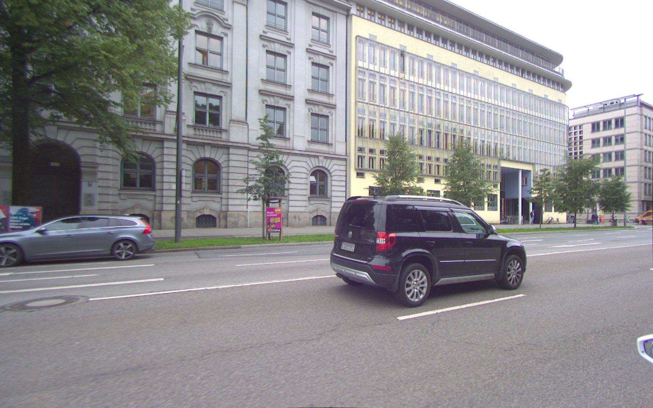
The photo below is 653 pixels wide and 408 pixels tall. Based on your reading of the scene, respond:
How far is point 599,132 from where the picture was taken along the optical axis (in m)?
67.2

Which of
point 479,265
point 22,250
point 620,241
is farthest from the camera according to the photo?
point 620,241

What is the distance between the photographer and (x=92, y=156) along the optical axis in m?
19.8

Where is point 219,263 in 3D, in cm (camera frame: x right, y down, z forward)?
(-283, 142, 867)

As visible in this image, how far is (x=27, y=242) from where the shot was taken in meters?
9.55

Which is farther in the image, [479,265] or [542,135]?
[542,135]

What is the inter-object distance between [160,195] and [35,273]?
15.8 meters

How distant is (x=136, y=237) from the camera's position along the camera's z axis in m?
10.8

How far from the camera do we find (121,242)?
10591 mm

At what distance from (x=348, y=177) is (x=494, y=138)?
72.5 ft

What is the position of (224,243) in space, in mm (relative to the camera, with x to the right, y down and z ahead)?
(-4569, 1565, 14606)

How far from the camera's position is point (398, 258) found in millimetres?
5043

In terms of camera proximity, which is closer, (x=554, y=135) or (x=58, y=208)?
(x=58, y=208)

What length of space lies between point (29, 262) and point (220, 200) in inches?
598

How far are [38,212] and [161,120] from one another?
11.6 meters

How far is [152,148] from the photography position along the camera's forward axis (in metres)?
21.9

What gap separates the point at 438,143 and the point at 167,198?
2684cm

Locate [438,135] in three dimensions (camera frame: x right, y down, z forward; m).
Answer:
(11.73, -7.35, 35.87)

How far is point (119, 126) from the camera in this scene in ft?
46.4

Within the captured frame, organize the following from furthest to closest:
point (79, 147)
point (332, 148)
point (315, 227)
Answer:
point (332, 148), point (79, 147), point (315, 227)

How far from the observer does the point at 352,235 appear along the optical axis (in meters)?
4.52

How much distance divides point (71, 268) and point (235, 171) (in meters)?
17.1

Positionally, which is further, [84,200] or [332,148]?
[332,148]
